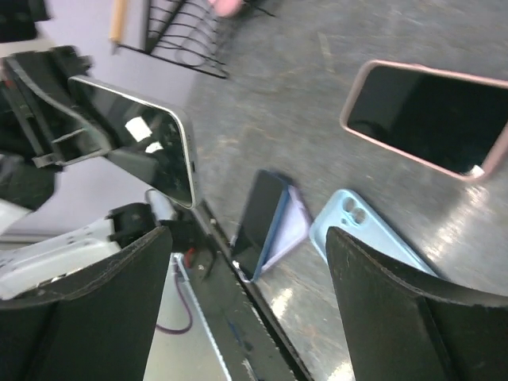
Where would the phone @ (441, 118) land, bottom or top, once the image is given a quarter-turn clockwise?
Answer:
bottom
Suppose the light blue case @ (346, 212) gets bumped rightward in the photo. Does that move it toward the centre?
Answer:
no
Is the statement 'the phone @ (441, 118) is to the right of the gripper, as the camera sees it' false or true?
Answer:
true
